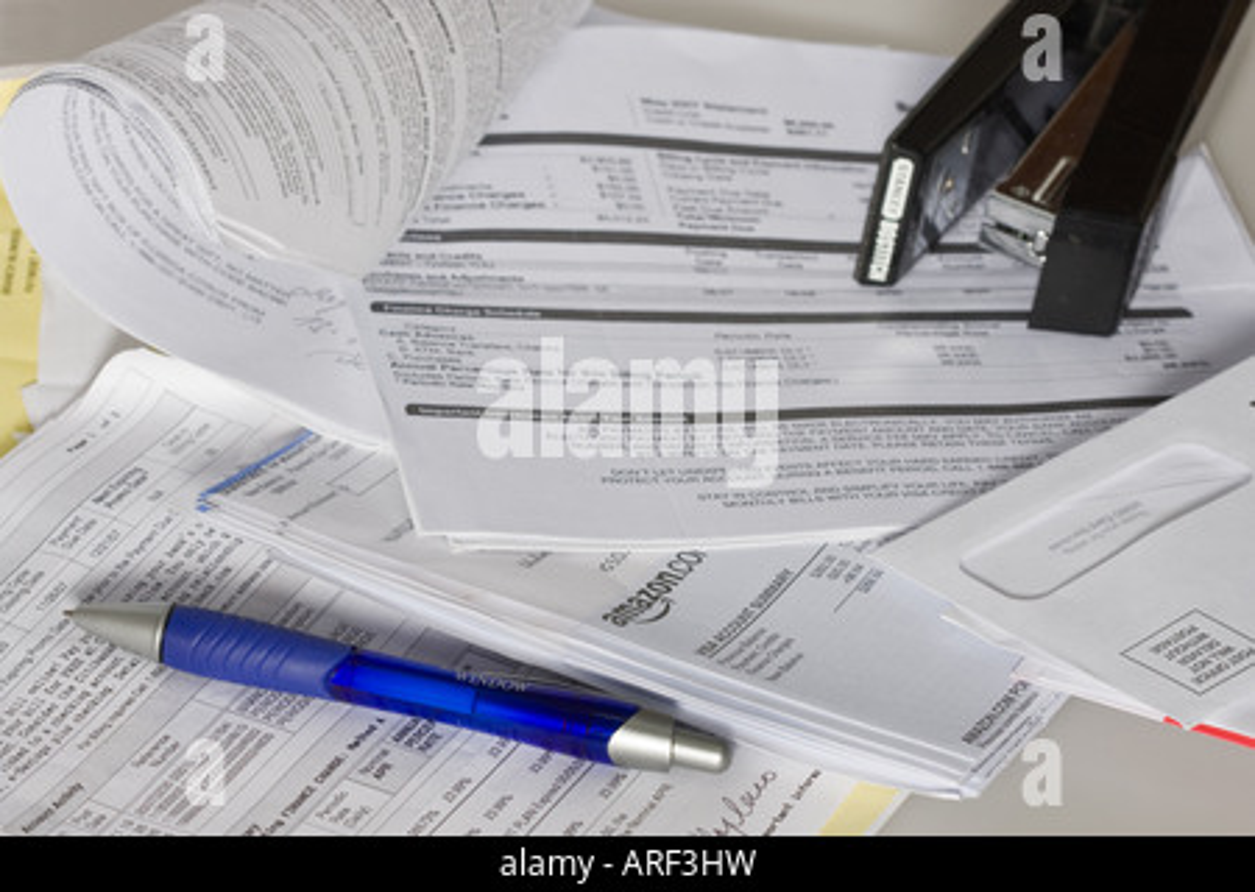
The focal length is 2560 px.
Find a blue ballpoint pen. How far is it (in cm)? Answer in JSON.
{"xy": [402, 684], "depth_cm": 52.4}
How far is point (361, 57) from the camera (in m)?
0.637
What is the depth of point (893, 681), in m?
0.532
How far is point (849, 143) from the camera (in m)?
0.717
